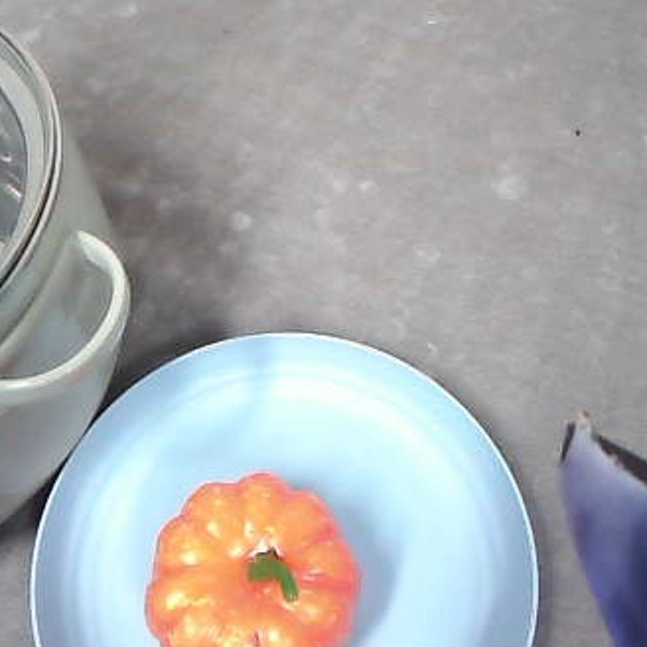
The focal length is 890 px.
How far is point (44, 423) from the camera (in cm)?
33.7
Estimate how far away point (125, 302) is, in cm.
31.2
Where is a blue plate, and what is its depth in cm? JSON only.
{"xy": [328, 415], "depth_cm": 40.0}
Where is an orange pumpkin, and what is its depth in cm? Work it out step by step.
Pixel: (253, 588)
Edges: (148, 593), (358, 570)
Apparent span = √((358 − 148)² + (593 − 570)²) = 211 px
Real span ≈ 7.6 cm
Distance = focal length × real span / apparent span = 890 × 7.6 / 211 = 32.1 cm
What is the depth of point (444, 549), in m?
0.367
